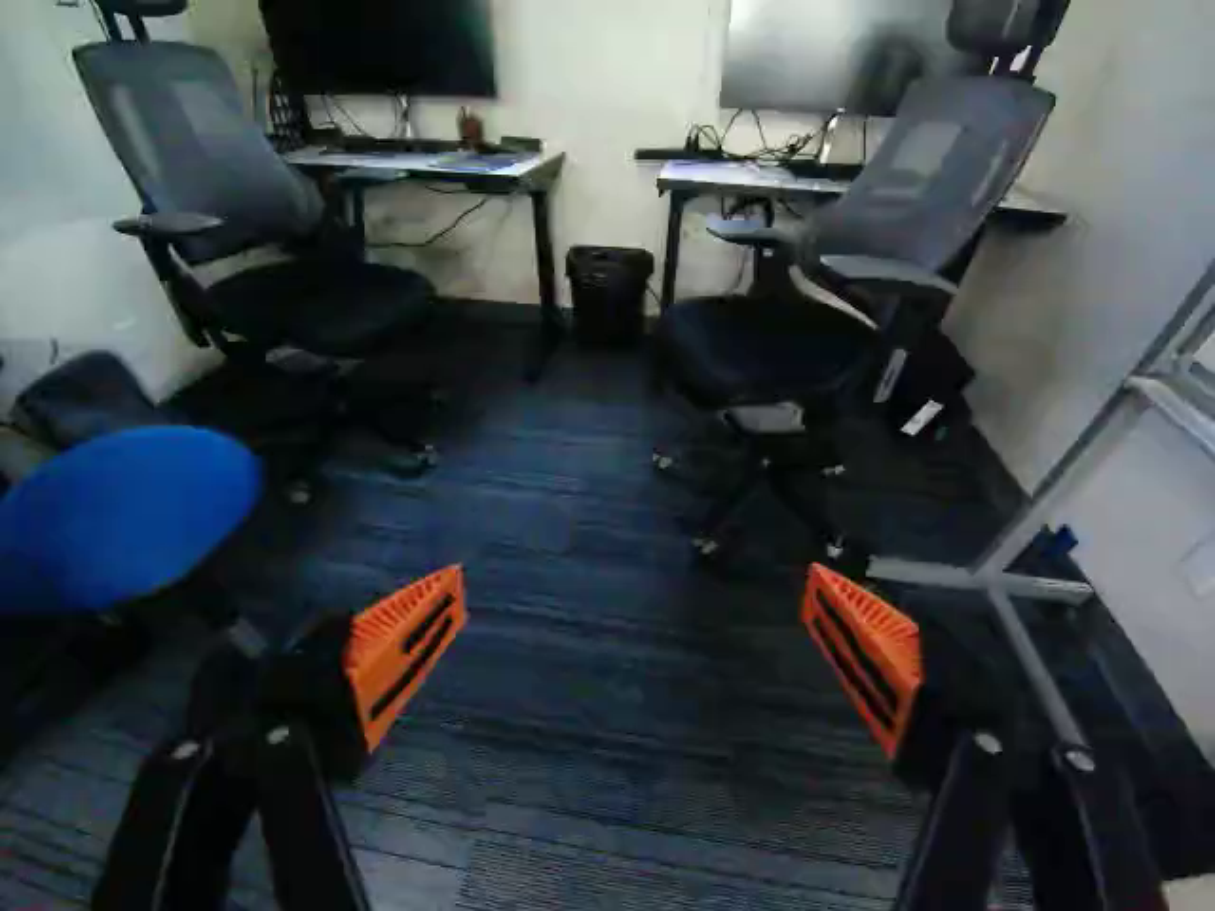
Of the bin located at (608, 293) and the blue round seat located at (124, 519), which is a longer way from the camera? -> bin
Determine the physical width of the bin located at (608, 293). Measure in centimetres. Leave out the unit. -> 31.6
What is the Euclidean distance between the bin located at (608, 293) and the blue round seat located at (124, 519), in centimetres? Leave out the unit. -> 171.8
